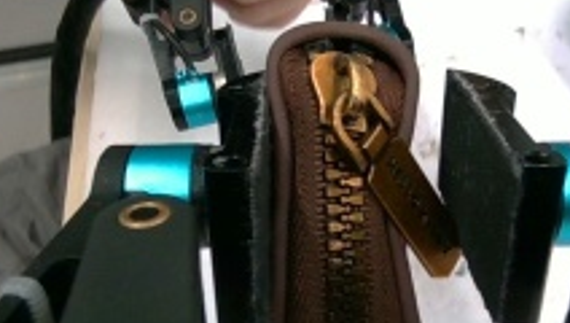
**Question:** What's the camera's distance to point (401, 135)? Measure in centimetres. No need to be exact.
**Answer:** 11 cm

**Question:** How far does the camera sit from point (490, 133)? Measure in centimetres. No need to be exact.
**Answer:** 9 cm

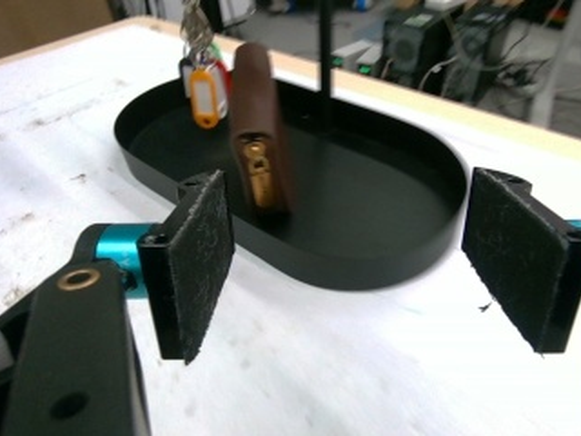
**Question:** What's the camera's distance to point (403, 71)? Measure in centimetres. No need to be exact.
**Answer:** 151 cm

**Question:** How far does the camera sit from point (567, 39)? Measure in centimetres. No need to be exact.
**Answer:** 135 cm

